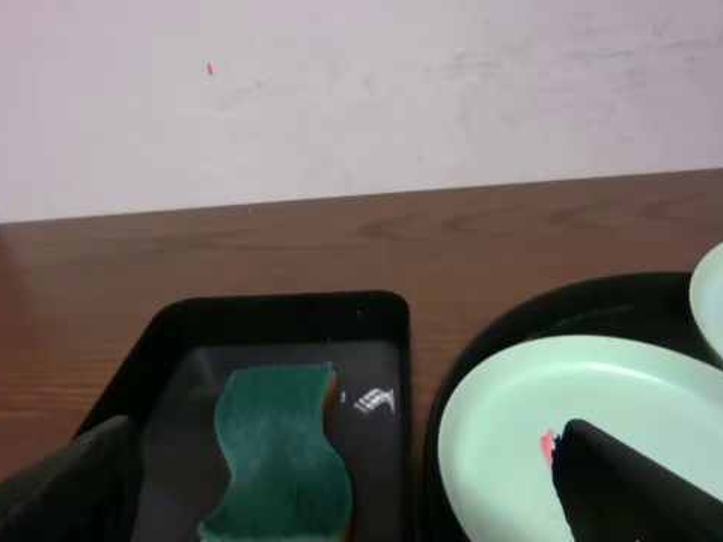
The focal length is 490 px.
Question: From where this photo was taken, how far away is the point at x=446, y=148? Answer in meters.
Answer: 0.58 meters

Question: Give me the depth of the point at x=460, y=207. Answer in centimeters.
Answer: 56 centimeters

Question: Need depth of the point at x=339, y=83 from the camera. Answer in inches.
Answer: 21 inches

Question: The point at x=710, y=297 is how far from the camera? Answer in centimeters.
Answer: 35 centimeters

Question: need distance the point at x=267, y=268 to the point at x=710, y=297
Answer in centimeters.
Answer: 36 centimeters

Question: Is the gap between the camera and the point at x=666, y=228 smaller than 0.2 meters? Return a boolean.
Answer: false

